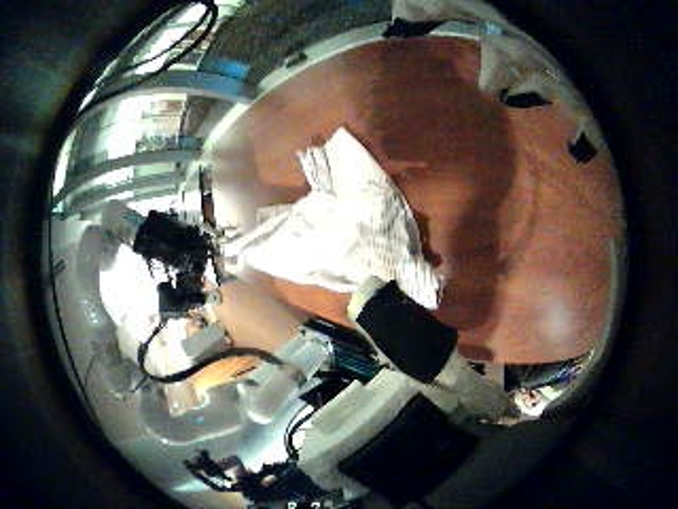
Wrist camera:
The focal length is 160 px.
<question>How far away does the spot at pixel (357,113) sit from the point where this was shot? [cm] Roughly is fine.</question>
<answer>around 22 centimeters</answer>
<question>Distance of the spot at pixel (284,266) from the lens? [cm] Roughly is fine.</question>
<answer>around 36 centimeters</answer>
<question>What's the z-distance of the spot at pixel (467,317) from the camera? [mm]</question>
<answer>around 204 millimeters</answer>
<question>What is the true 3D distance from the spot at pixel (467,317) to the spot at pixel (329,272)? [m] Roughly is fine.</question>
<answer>around 0.26 meters</answer>
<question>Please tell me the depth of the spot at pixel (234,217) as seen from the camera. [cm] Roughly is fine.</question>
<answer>around 53 centimeters</answer>
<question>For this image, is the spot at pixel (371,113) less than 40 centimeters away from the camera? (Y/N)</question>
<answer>Y</answer>
